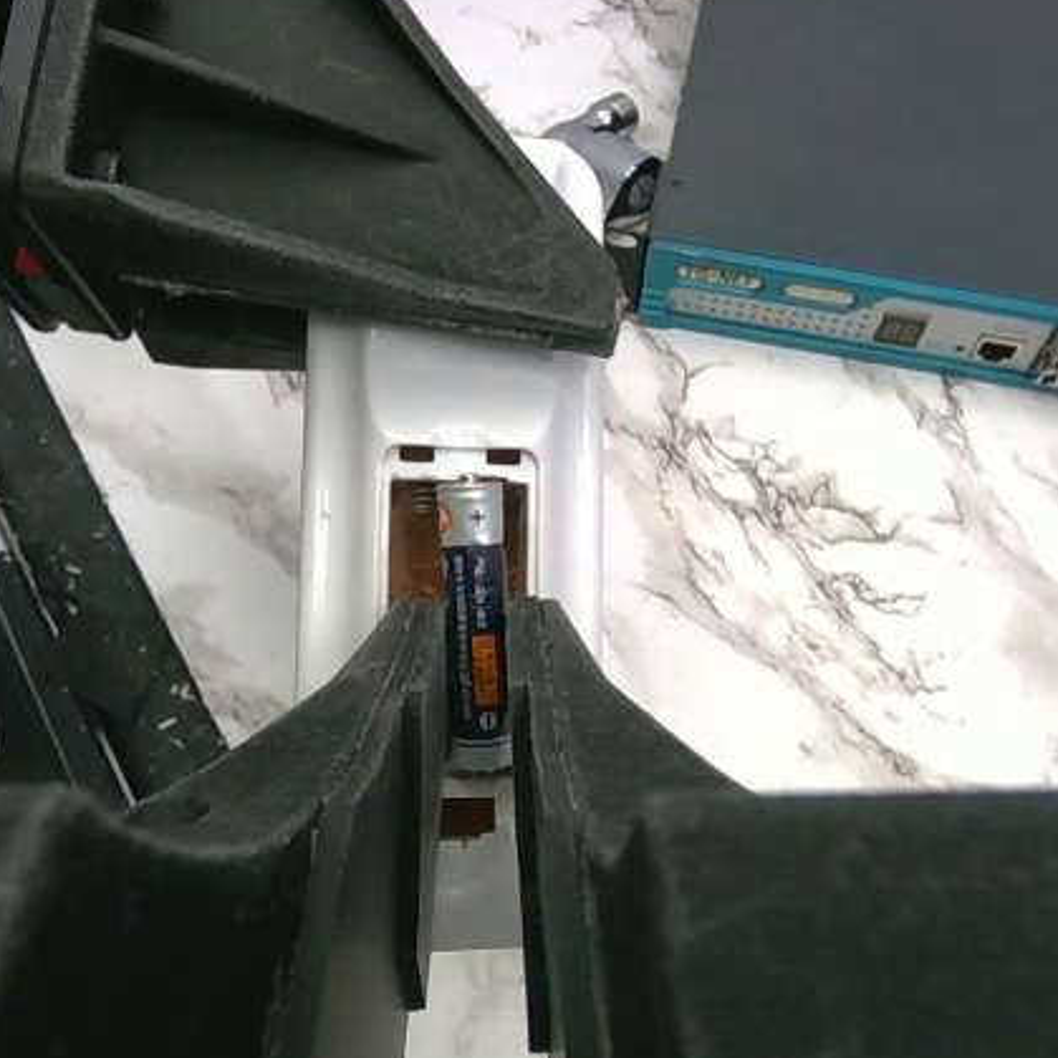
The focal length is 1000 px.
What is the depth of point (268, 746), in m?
0.090
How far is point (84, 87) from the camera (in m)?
0.123
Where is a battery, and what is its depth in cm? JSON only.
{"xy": [470, 501], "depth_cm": 14.5}
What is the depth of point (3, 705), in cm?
31.0
